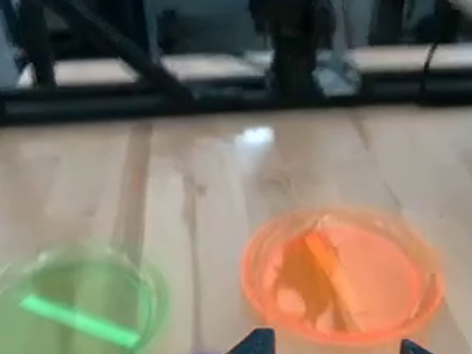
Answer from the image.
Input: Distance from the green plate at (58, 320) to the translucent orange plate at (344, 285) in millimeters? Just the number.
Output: 213
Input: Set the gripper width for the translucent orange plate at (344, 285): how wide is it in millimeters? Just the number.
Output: 154
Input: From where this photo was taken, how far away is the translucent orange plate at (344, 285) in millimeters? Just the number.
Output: 413
